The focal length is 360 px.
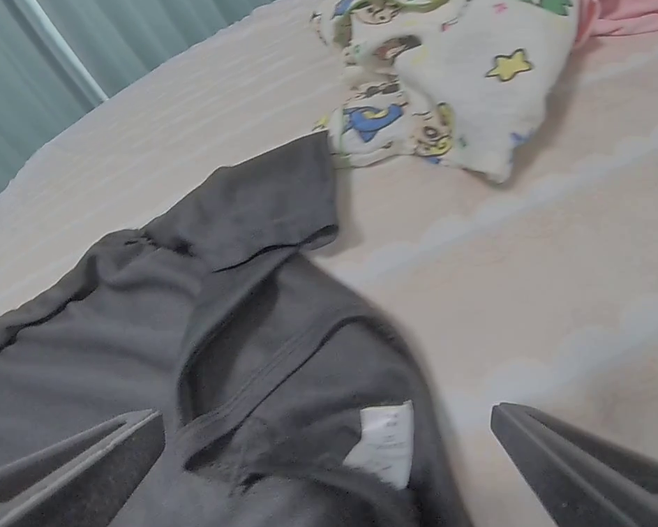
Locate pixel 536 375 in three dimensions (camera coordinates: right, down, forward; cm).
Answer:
(7.4, 4.1, 11.8)

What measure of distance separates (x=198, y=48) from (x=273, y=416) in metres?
1.050

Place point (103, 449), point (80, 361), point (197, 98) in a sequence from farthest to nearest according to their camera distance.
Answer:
point (197, 98)
point (80, 361)
point (103, 449)

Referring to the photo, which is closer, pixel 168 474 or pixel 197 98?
pixel 168 474

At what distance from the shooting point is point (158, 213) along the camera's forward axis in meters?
0.305

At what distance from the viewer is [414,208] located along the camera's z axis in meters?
0.189

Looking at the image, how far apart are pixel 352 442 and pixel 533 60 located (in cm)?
19.1

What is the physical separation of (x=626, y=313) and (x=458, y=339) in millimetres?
66

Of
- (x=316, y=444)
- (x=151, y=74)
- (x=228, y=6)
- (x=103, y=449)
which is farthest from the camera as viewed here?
(x=228, y=6)

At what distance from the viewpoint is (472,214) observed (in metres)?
0.171

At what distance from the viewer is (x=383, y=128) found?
0.684 feet

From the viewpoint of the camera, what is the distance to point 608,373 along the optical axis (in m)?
0.106

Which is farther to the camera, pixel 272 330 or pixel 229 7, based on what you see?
pixel 229 7

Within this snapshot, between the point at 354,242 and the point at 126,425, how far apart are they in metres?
0.138

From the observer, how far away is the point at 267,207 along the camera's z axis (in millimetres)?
199

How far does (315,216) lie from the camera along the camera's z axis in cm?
18.3

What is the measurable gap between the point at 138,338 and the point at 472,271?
190 mm

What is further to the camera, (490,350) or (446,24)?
(446,24)

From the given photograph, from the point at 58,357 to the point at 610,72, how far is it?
0.445 meters

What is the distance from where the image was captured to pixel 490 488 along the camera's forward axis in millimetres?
102

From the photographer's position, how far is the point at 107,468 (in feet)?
0.213

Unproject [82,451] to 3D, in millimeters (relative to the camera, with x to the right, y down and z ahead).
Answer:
(-52, 41, 63)

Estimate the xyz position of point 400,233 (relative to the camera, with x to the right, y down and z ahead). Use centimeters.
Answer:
(3.7, -1.5, 18.2)
